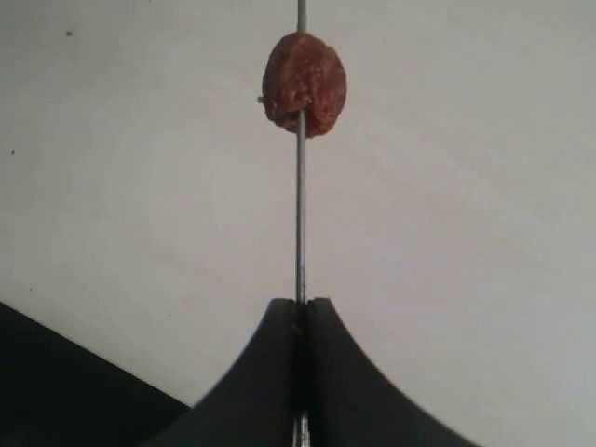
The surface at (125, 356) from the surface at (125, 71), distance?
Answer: Approx. 166 millimetres.
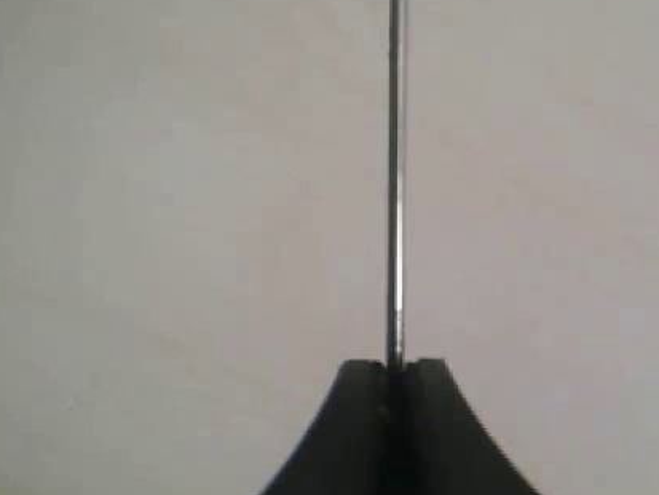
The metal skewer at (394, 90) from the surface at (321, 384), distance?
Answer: Approx. 95 millimetres.
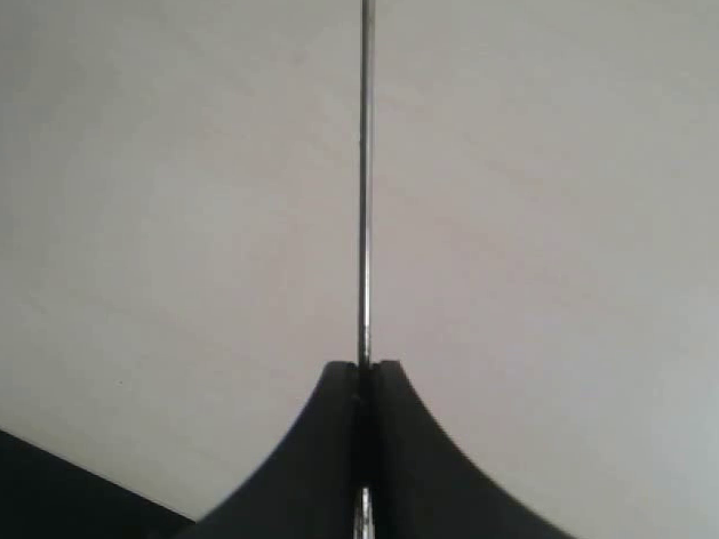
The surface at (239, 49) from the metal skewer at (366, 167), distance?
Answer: Approx. 71 millimetres.
